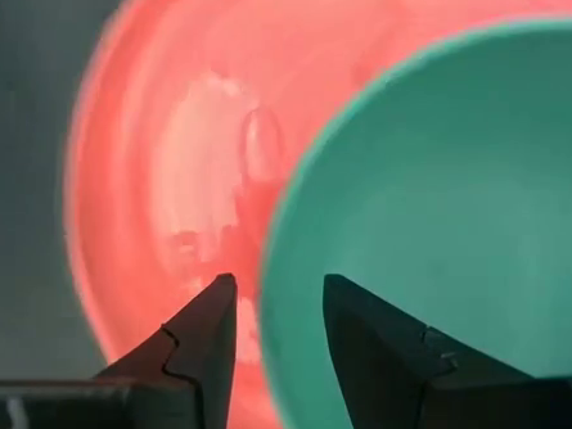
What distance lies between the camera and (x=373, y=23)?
0.167m

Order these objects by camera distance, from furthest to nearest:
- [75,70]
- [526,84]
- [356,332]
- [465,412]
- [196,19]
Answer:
1. [75,70]
2. [196,19]
3. [526,84]
4. [356,332]
5. [465,412]

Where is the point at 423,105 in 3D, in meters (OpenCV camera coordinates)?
(0.044, -0.035, 0.139)

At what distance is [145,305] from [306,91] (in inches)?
4.24

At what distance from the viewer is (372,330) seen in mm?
76

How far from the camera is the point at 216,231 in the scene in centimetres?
17.1

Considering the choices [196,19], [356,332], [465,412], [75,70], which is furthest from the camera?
[75,70]

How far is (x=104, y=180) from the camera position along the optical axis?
15.8cm

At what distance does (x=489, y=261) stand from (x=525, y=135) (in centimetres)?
4.6

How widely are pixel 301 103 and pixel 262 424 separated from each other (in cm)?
13.2

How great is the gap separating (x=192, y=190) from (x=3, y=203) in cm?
9.3

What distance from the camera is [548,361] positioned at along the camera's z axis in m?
0.159

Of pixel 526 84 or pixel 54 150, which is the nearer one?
pixel 526 84

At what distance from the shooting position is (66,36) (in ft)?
0.587

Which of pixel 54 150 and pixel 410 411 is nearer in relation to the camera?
pixel 410 411

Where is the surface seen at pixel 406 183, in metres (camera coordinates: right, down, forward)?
(0.043, -0.011, 0.154)

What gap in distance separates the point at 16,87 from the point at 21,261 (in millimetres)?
80

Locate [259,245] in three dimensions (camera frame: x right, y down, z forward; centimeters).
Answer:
(-1.2, 1.3, 17.3)

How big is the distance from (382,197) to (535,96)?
0.181ft

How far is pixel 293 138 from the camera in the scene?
17.1 cm

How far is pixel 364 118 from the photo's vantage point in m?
0.137

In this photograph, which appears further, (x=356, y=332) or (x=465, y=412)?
(x=356, y=332)

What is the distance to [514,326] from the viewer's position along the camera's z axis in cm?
16.1
